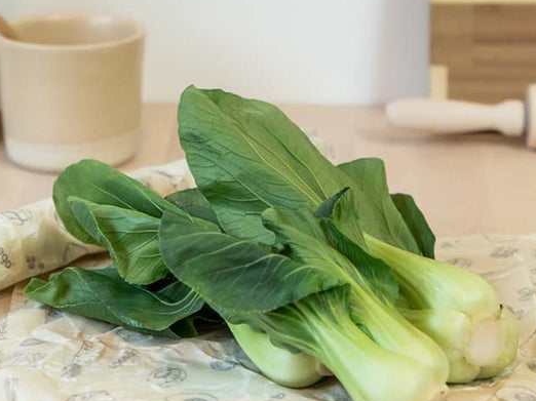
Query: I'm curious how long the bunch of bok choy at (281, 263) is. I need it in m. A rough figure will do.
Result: 0.23 m
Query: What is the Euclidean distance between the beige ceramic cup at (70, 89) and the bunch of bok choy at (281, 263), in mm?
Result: 304 mm
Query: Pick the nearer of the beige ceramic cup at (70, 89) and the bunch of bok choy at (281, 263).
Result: the bunch of bok choy
